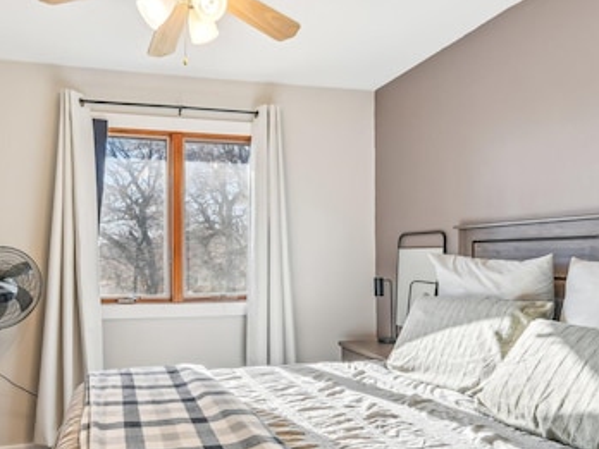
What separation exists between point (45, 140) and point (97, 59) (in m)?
0.59

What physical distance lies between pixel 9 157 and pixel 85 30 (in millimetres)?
930

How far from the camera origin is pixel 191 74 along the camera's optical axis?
10.8 feet

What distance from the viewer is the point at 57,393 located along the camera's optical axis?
109 inches

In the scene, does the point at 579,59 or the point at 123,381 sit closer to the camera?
the point at 123,381

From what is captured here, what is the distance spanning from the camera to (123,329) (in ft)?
10.0

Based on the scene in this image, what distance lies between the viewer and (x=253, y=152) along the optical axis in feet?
11.0

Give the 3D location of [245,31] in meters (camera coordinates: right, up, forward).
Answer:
(-0.31, 1.03, 2.71)

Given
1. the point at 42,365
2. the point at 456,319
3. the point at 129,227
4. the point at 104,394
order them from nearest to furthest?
1. the point at 104,394
2. the point at 456,319
3. the point at 42,365
4. the point at 129,227

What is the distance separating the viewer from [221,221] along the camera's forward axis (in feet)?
11.3

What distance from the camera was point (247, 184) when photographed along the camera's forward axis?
346cm

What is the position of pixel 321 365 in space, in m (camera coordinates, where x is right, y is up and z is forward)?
(0.09, -0.73, 2.53)

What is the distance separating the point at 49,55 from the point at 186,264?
5.12 feet

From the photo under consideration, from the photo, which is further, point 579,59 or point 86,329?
point 86,329

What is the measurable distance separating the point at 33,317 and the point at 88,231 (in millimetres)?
637

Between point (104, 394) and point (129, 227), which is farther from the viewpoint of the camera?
point (129, 227)

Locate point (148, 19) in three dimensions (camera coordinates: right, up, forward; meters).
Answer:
(-0.58, 0.78, 1.85)

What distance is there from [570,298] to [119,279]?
2478 mm

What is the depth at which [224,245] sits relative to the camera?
135 inches

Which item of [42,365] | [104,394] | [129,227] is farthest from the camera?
[129,227]

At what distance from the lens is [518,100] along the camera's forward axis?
8.70ft

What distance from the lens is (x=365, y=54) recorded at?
10.3 feet

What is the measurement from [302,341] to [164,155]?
5.31 ft
